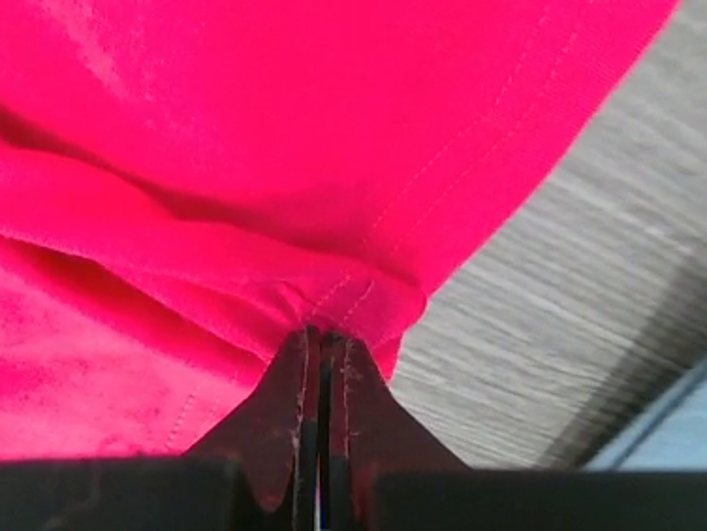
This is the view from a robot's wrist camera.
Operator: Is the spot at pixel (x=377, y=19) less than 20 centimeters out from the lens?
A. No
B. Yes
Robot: B
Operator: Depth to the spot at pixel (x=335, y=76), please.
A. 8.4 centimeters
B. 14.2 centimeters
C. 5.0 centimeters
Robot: B
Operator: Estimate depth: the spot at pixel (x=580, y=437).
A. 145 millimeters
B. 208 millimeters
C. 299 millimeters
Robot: B
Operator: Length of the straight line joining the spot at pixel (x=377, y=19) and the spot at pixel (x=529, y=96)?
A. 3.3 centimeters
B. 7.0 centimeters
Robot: A
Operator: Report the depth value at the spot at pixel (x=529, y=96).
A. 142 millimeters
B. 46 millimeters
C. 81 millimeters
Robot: A
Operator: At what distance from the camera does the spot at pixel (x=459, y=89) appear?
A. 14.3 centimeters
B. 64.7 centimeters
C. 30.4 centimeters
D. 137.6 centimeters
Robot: A
